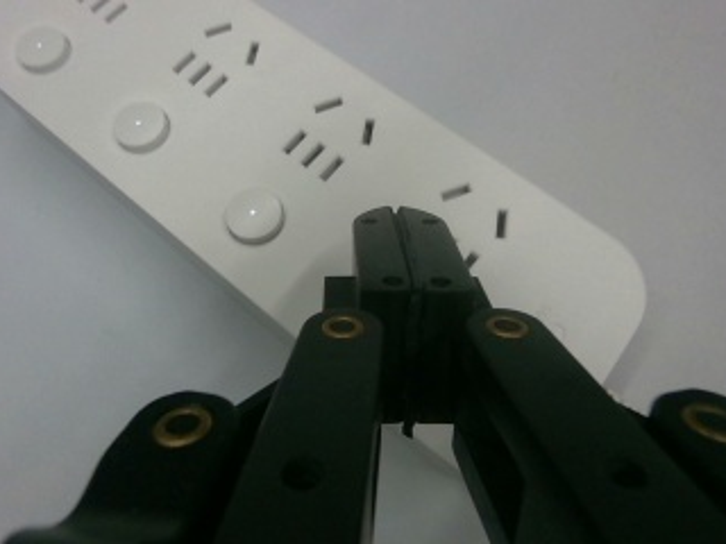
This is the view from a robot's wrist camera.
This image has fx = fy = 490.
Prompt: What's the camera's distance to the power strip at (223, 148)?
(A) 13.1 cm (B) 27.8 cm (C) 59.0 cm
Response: (A) 13.1 cm

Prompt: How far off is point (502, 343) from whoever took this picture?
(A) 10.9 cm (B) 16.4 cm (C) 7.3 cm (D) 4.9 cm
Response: (C) 7.3 cm

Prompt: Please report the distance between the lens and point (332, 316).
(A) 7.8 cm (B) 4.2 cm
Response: (A) 7.8 cm

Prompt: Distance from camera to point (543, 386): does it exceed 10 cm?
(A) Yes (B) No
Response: (B) No

